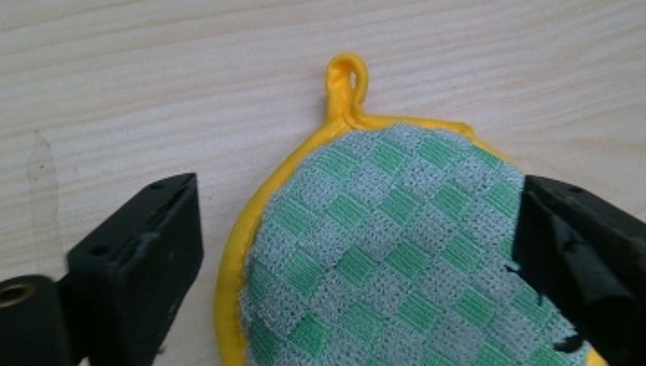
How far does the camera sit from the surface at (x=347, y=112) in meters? Around 0.146 metres.
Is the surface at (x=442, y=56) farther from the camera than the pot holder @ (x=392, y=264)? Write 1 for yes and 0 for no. 1
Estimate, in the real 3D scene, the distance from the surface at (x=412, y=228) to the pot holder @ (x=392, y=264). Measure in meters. approx 0.012 metres
